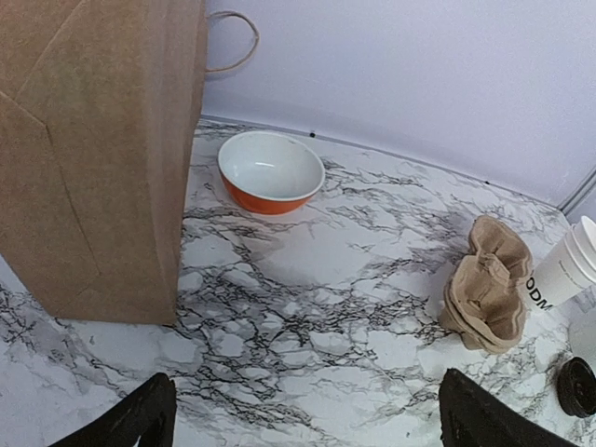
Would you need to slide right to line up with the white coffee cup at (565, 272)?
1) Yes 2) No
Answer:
1) Yes
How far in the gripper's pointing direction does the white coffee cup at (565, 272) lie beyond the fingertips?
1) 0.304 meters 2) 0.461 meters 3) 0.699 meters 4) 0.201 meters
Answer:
4) 0.201 meters
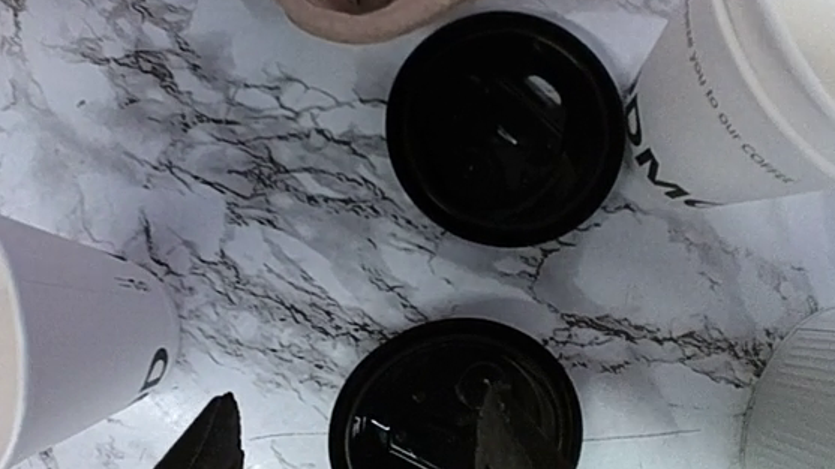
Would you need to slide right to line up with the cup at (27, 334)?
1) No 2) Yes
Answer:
1) No
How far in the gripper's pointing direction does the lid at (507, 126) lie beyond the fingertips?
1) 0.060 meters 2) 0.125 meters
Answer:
2) 0.125 meters
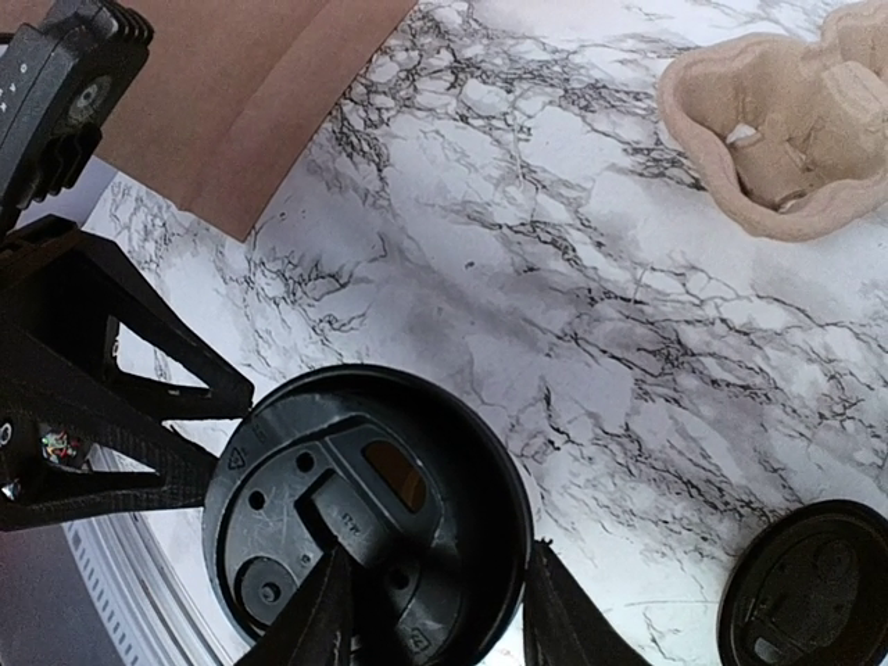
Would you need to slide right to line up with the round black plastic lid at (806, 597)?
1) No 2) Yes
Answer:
2) Yes
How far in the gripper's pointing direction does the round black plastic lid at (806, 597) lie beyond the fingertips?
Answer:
0.010 meters
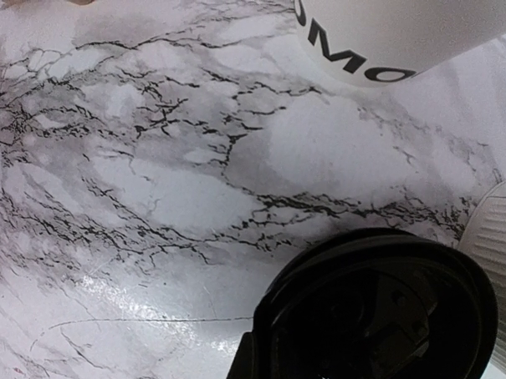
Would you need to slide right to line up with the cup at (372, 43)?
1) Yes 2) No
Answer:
1) Yes
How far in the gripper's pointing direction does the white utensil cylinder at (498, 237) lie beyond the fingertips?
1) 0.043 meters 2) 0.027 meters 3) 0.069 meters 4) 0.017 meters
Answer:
4) 0.017 meters
